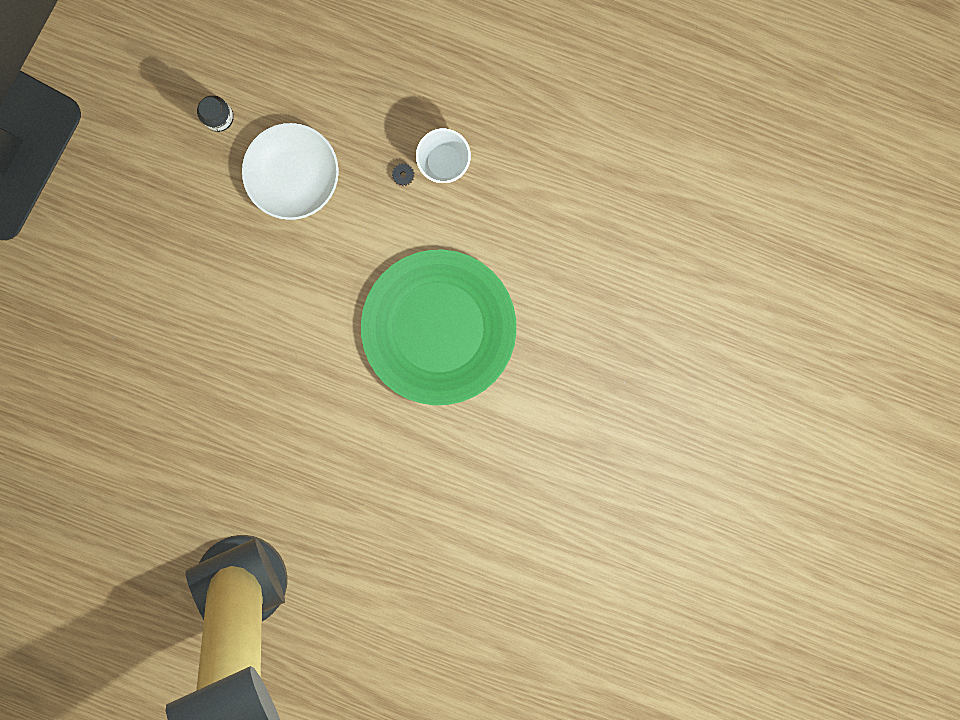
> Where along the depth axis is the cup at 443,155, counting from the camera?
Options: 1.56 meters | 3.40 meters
3.40 meters
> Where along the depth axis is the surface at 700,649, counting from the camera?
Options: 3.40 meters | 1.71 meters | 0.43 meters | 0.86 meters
3.40 meters
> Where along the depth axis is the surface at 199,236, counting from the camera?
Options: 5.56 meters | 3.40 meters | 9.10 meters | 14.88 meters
3.40 meters
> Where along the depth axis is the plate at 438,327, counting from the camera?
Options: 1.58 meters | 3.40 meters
3.40 meters
